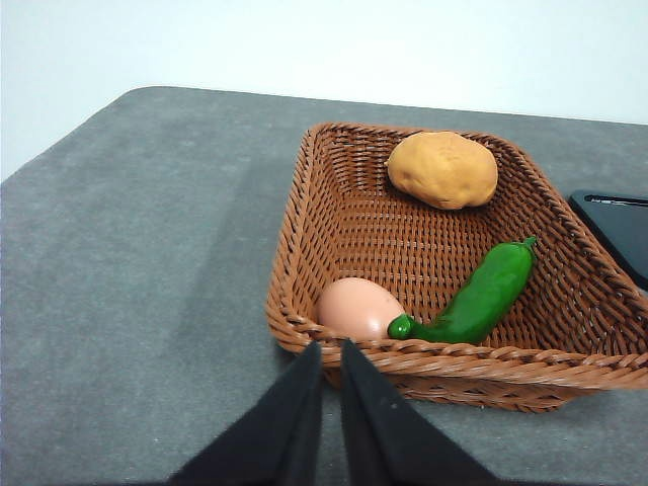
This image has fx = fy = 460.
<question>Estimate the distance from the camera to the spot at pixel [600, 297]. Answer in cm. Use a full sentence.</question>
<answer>The estimated depth of the spot at pixel [600, 297] from the camera is 26 cm.</answer>
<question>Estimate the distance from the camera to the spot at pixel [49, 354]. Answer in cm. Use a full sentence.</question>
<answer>The estimated depth of the spot at pixel [49, 354] from the camera is 26 cm.</answer>
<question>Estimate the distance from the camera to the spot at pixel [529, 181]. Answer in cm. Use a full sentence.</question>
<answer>The estimated depth of the spot at pixel [529, 181] from the camera is 37 cm.</answer>
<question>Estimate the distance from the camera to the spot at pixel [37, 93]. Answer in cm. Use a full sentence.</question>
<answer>The estimated depth of the spot at pixel [37, 93] from the camera is 69 cm.</answer>
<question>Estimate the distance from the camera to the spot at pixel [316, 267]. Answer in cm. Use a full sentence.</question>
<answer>The estimated depth of the spot at pixel [316, 267] from the camera is 29 cm.</answer>
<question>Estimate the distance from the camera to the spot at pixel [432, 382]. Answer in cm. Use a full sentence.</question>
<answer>The estimated depth of the spot at pixel [432, 382] from the camera is 23 cm.</answer>
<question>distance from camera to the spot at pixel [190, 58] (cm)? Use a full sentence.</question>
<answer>From where the picture was taken, the spot at pixel [190, 58] is about 68 cm away.</answer>
